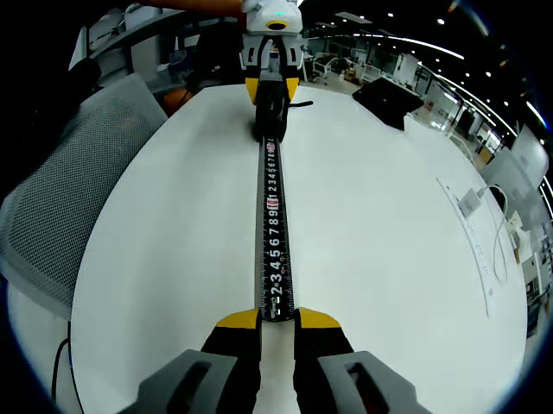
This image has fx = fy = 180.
distance camera the spot at (x=137, y=304)
Roughly is fine. Write numbers in words. Twelve centimetres
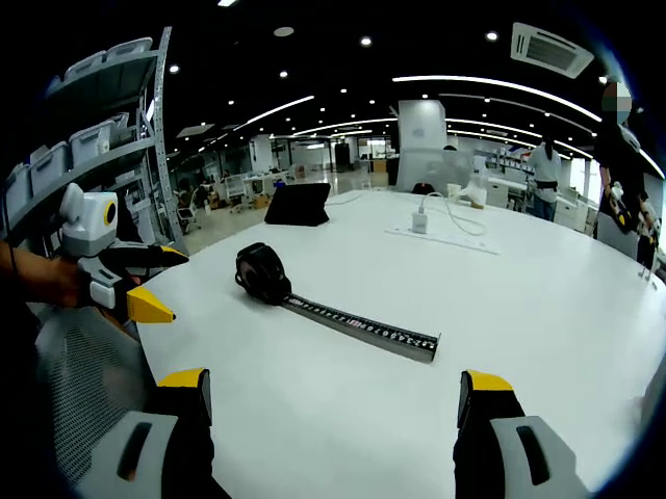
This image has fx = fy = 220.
distance camera the spot at (x=284, y=168)
Roughly is fine. Write numbers in words. Four hundred eighty-seven centimetres
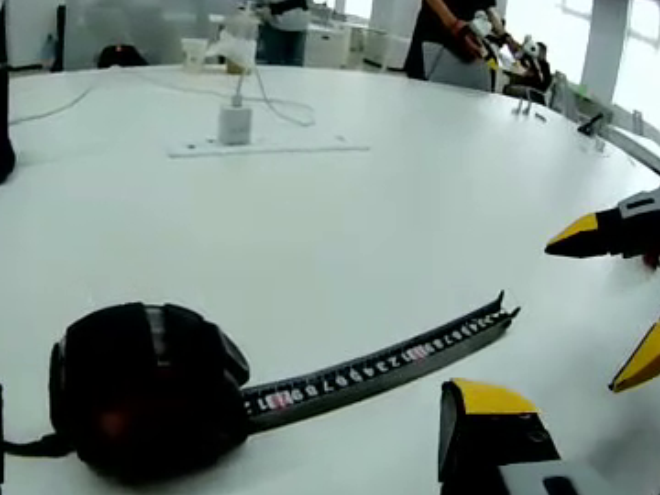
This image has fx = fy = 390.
distance camera the spot at (x=85, y=127)
Roughly is fine. Write numbers in words. Forty-nine centimetres
